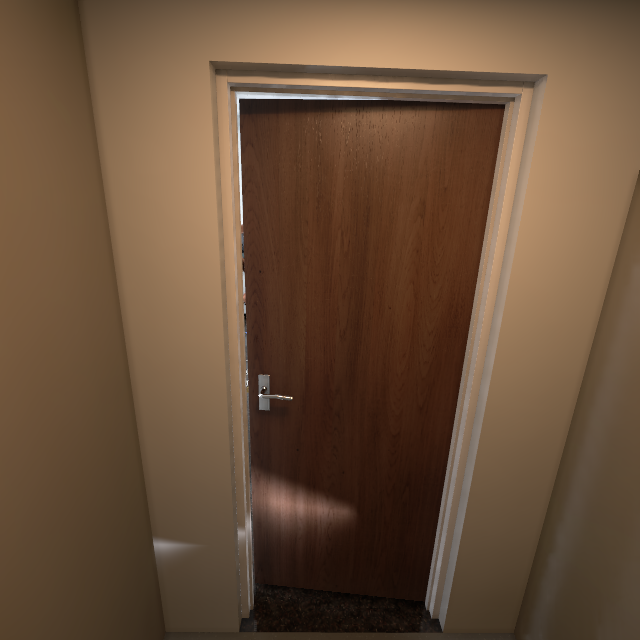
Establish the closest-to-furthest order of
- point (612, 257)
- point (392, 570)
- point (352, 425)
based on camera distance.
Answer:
point (612, 257) → point (352, 425) → point (392, 570)

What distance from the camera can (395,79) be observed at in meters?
0.979

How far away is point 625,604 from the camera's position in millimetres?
1020

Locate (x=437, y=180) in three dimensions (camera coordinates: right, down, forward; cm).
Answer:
(36.0, -42.7, 113.5)

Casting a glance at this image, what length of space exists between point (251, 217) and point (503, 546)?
60.07 inches

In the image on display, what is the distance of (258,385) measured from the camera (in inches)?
55.29

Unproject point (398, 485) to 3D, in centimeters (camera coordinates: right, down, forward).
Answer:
(31.4, 66.3, 148.6)

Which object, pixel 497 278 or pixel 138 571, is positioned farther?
pixel 138 571

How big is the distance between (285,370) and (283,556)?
912mm

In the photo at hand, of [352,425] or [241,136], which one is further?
[352,425]

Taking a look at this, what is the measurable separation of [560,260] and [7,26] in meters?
1.380

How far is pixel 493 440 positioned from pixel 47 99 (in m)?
1.536

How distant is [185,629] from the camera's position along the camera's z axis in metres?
1.521

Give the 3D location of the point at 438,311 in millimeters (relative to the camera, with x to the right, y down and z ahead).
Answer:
(402, -29, 1258)

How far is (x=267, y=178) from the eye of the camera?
3.860 feet

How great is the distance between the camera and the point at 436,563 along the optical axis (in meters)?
1.551

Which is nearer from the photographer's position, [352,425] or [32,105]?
[32,105]

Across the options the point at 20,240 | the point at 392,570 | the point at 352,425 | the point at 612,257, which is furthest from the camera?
the point at 392,570

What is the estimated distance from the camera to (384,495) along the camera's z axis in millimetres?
1506

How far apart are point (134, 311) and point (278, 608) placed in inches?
56.61

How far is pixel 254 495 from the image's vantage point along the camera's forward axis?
1.565 m

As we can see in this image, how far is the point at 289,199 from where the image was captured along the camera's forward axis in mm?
1190

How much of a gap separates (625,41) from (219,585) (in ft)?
7.016
